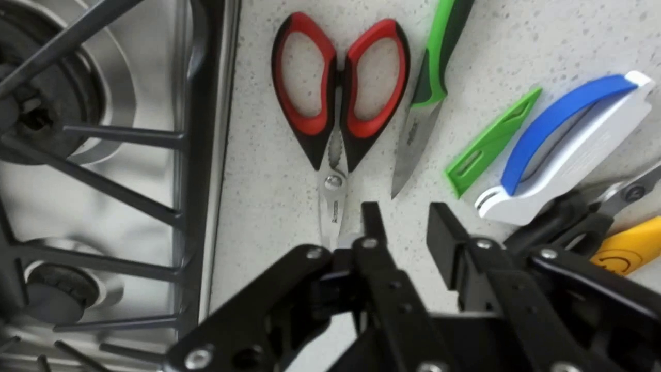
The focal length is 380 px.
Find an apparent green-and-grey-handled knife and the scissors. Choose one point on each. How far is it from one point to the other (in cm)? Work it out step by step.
Apparent green-and-grey-handled knife: pixel (411, 138), depth ≈ 28.7 cm
Scissors: pixel (333, 158), depth ≈ 29.8 cm
Offset in the image plane ≈ 6.1 cm
Depth offset = 29.8 − 28.7 = 1.1 cm
Total distance = √(offset in the image plane² + depth offset²) = √(6.1² + 1.1²) = 6.2 cm
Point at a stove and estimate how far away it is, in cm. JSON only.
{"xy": [117, 65], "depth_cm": 28.4}
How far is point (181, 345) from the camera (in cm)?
8.4
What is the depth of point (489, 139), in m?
0.29
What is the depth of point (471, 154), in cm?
29.4
